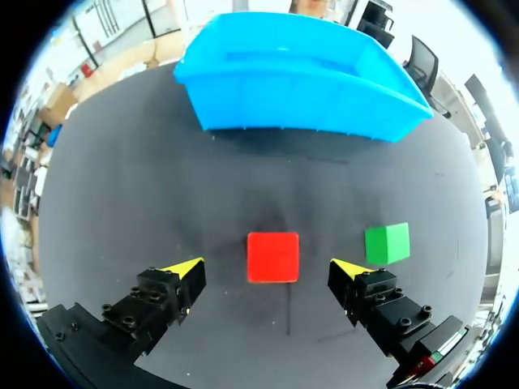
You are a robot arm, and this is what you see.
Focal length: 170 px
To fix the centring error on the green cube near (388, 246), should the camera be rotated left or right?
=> right
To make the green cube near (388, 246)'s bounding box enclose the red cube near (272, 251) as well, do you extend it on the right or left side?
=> left
